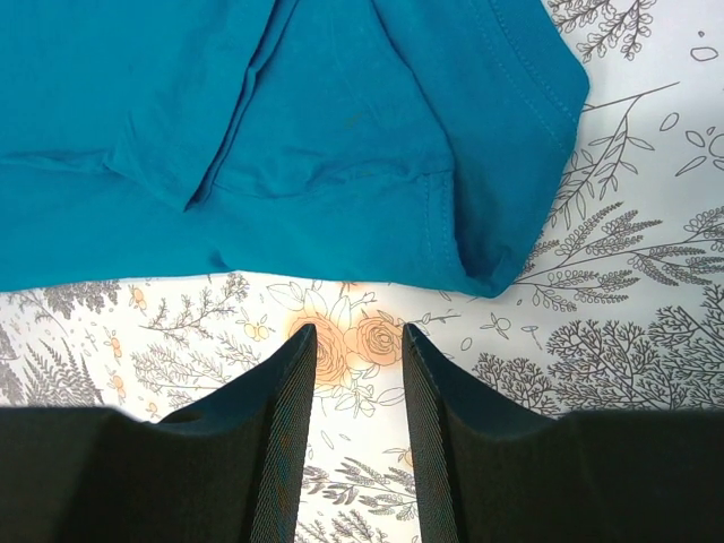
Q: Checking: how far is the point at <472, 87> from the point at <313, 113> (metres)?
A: 0.073 metres
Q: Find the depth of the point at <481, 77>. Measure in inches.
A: 6.5 inches
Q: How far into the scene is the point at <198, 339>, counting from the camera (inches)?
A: 11.6 inches
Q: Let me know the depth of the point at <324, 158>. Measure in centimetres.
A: 20.7 centimetres
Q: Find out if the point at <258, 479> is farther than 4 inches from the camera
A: no
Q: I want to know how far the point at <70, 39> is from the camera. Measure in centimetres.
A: 27.7 centimetres
